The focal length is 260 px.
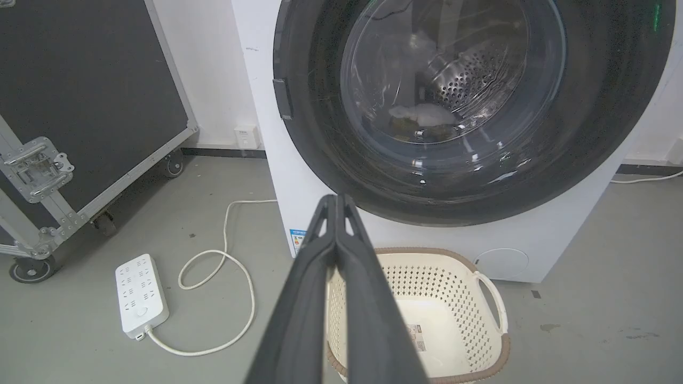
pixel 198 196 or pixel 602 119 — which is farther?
pixel 198 196

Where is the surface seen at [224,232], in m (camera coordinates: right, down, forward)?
(-0.389, 0.093, 0.852)

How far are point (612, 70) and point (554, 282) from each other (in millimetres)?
558

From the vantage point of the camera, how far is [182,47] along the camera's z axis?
99.9 cm

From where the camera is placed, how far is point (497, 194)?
432 mm

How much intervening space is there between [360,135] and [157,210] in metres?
0.89

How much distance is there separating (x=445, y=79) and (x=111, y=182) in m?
0.98

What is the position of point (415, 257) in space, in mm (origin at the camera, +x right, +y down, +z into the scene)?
(161, 118, 575)

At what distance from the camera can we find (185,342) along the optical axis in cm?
58.4

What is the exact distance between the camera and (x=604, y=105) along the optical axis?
0.33 metres

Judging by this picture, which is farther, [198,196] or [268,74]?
[198,196]

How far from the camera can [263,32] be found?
0.38m

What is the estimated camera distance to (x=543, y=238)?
0.54 m

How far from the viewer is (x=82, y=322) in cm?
62.1

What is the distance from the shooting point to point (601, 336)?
0.55 meters

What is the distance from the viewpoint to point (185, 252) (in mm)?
793

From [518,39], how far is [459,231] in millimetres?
359

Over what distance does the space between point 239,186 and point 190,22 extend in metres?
0.64

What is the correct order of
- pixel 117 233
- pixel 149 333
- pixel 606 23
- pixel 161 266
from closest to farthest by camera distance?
pixel 606 23
pixel 149 333
pixel 161 266
pixel 117 233

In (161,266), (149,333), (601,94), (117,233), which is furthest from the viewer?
(117,233)

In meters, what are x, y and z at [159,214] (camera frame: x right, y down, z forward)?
(-0.681, 0.035, 0.946)

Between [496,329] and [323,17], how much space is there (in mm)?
556

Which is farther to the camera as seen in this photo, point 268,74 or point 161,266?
point 161,266
